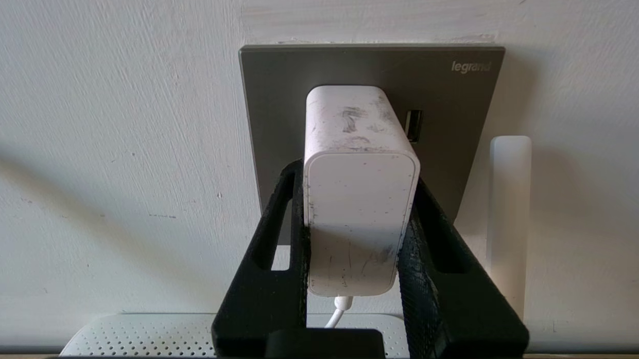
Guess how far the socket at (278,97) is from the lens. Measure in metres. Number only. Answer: 0.122
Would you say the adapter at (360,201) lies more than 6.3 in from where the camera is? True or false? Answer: false
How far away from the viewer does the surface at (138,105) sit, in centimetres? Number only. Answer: 13.5
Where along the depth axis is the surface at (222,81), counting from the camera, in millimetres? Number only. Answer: 128
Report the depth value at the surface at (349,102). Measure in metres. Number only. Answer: 0.111
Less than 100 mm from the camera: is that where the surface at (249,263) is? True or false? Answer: true
